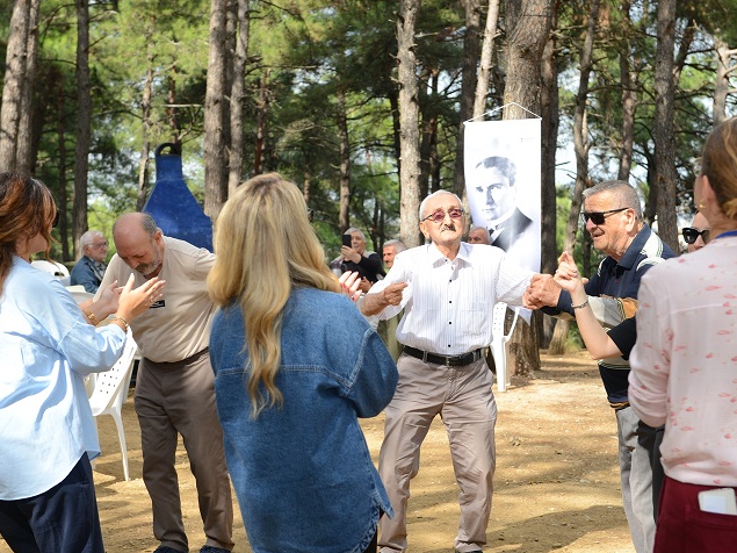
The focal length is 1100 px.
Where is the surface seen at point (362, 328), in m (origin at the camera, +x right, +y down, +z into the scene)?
(-0.02, 0.14, 3.01)

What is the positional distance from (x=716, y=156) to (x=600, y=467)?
6442 mm

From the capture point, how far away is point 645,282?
8.57 ft

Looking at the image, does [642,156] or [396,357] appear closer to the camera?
[396,357]

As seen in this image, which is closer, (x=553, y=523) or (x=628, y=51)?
(x=553, y=523)

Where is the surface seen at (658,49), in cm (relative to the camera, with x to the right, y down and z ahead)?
(480, -375, 1808)

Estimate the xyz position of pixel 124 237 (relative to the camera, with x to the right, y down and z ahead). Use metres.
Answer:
(-1.22, -0.20, 5.55)

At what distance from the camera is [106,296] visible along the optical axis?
390cm

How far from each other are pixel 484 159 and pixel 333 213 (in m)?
25.7

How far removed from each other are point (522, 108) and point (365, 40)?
14005 mm

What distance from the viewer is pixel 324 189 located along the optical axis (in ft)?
121

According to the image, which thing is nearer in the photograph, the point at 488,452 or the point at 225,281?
the point at 225,281

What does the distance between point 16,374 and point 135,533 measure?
140 inches

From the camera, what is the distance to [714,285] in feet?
8.27

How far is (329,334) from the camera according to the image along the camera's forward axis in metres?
2.96

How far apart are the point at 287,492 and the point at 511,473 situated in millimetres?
5719

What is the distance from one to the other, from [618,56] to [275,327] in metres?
24.3

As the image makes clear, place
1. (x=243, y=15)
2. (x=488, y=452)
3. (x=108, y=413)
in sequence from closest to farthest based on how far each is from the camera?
(x=488, y=452), (x=108, y=413), (x=243, y=15)

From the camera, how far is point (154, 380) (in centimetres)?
584

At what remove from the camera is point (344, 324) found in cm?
298

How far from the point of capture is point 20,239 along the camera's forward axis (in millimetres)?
3532

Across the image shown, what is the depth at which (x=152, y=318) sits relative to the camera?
18.6 feet

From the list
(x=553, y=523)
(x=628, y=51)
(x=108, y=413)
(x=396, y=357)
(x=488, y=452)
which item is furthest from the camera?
(x=628, y=51)
